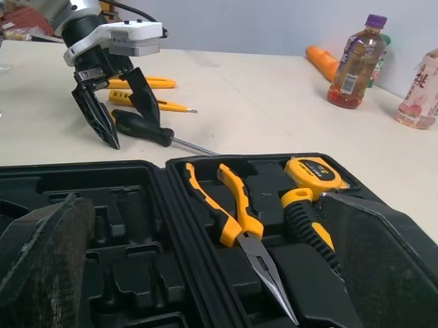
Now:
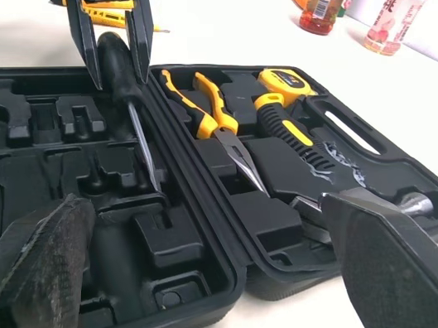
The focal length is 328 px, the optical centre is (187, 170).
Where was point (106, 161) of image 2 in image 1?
[122, 277]
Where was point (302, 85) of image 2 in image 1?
[332, 177]
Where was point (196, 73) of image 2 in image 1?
[221, 165]
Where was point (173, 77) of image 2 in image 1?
[197, 170]
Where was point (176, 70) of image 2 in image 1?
[201, 162]
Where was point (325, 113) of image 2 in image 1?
hidden
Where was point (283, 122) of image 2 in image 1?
[312, 224]
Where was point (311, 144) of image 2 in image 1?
hidden
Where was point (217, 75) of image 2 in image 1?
[242, 167]
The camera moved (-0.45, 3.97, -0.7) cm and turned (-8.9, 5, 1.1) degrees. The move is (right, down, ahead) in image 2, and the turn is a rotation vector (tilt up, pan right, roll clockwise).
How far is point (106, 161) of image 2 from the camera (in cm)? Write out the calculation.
In image 1: (122, 277)
Lens distortion: small
With the camera's turn undone = (122, 277) rotated by (8.9, -5, -1.1) degrees = (96, 226)
Shift in y = 226 - 161 = 65 px
Pixels from centre = 226 - 170 = 56 px
Depth = (focal length * move down - pixels from centre * move ahead) / shift = (328 * 3.97 - 56 * (-0.7)) / 65 = (1302.16 - (-39.2)) / 65 = 1341.36 / 65 = 20.6 cm
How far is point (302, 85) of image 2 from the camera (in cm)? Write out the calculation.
In image 1: (332, 177)
Lens distortion: small
With the camera's turn undone = (332, 177) rotated by (8.9, -5, -1.1) degrees = (300, 124)
Shift in y = 124 - 85 = 39 px
Pixels from centre = 124 - 170 = -46 px
Depth = (focal length * move down - pixels from centre * move ahead) / shift = (328 * 3.97 - (-46) * (-0.7)) / 39 = (1302.16 - 32.2) / 39 = 1269.96 / 39 = 32.6 cm
